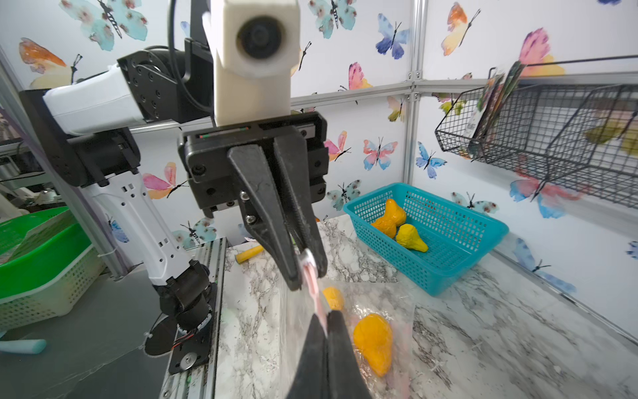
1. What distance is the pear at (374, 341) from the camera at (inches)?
approx. 14.8 in
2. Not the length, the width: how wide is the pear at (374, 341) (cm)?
approx. 6.2 cm
